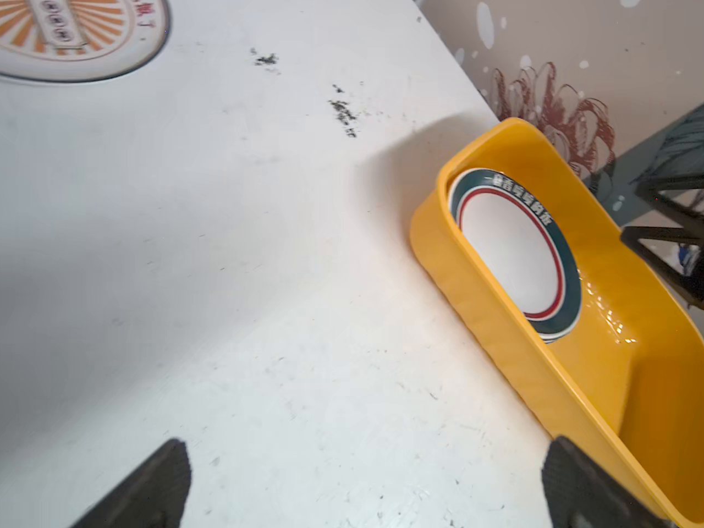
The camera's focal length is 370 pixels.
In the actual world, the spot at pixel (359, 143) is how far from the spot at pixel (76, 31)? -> about 24.6 cm
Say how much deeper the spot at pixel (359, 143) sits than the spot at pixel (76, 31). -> about 10.5 cm
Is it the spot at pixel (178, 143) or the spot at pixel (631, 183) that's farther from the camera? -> the spot at pixel (631, 183)
